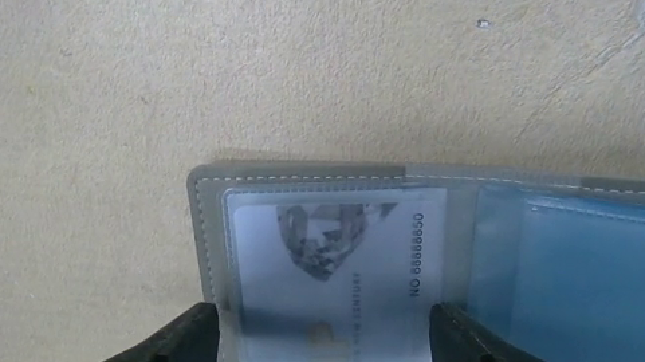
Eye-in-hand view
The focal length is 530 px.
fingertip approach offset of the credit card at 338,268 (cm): 0.7
